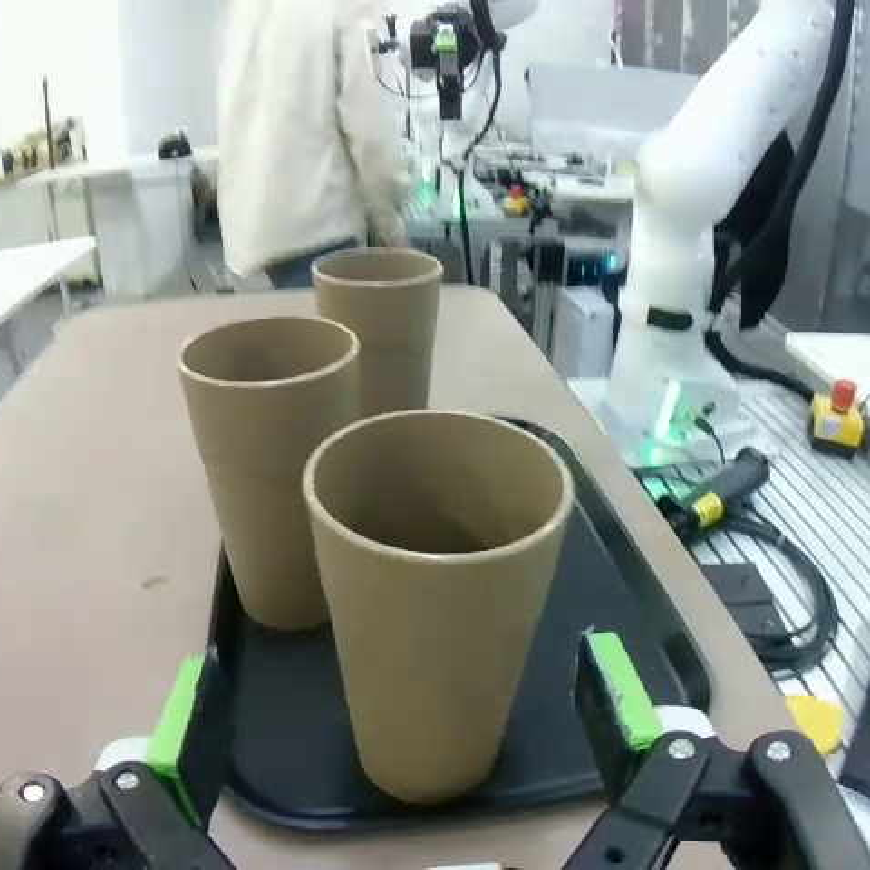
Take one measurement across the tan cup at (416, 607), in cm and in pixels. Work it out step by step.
Physical size ~ 7.3 cm
Opposite edges: (333, 625), (549, 581)
Apparent size = sqrt((549 - 333)**2 + (625 - 581)**2) = 220 px
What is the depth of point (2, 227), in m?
3.455
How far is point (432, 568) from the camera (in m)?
0.177
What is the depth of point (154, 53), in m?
3.402
